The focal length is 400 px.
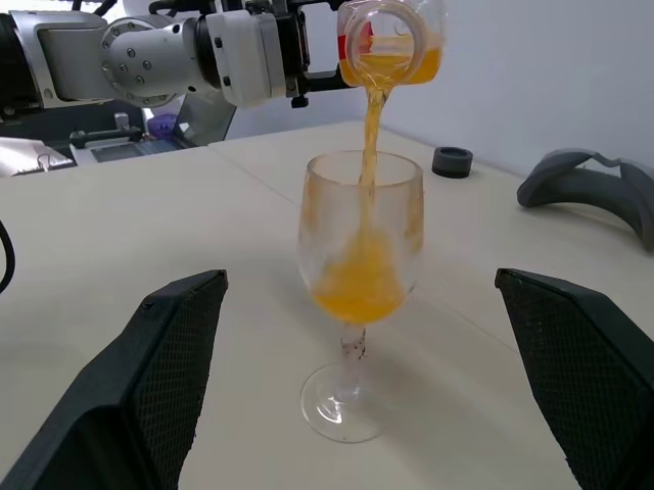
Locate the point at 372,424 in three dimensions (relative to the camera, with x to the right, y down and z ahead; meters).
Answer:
(0.034, 0.119, 0.267)

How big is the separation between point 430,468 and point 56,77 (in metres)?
0.34

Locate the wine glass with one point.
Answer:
[360, 240]

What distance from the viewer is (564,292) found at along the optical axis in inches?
3.05

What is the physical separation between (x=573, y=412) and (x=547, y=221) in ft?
1.73

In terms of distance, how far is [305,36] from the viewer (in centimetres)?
26.4

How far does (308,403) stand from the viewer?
0.28m

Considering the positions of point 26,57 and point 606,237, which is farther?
point 606,237

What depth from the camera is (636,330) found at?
0.220 ft

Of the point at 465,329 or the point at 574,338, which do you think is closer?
the point at 574,338

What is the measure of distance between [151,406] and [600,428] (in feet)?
0.24

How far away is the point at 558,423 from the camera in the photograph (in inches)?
3.03

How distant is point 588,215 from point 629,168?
3.94 inches

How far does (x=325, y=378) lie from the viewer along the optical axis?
0.30m

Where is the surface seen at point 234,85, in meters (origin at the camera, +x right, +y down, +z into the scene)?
(-0.057, -0.105, 0.260)

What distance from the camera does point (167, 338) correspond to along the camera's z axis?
2.67 inches

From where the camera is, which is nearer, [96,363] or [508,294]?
[96,363]

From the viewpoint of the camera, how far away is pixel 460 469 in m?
0.24
